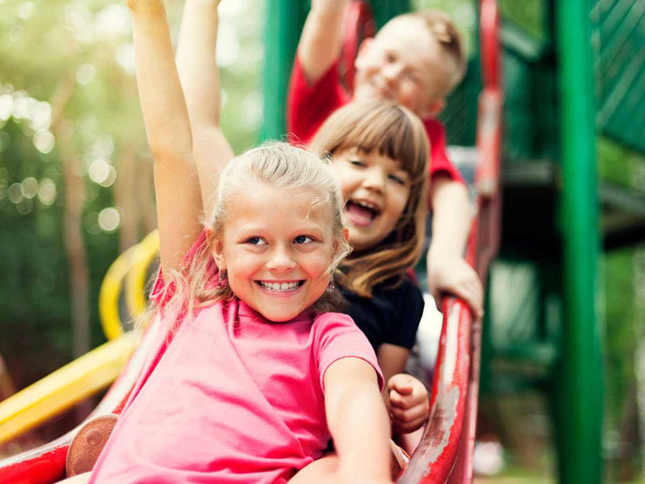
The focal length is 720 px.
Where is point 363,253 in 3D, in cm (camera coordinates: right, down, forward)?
(10, 3, 176)

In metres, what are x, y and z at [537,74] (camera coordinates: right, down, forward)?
(1.31, -1.02, 4.41)

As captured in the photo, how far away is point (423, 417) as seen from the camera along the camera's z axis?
132 centimetres

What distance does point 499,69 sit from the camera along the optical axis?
3.66m

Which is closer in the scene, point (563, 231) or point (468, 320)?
point (468, 320)

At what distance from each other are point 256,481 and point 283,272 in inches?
12.6

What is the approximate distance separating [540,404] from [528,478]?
5.18 m

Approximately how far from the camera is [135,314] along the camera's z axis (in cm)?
303

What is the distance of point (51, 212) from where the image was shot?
14.1m

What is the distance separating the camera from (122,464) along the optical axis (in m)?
1.03

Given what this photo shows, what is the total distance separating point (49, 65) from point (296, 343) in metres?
11.4

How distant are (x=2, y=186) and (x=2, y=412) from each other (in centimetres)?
1269

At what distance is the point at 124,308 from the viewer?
14.6 feet

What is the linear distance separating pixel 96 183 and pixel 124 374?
14.1m

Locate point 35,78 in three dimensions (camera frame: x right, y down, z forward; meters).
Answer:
(-4.58, -2.61, 11.55)

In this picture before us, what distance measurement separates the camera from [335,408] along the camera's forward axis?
3.36 feet

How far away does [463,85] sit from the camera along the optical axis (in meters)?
4.87

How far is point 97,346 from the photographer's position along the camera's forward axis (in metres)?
13.4

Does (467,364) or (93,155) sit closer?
(467,364)

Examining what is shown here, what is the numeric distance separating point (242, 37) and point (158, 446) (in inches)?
537

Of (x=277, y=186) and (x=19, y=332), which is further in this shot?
(x=19, y=332)

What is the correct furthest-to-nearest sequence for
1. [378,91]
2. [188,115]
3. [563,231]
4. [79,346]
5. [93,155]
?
[93,155]
[79,346]
[563,231]
[378,91]
[188,115]

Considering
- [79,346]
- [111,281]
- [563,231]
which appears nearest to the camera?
[563,231]
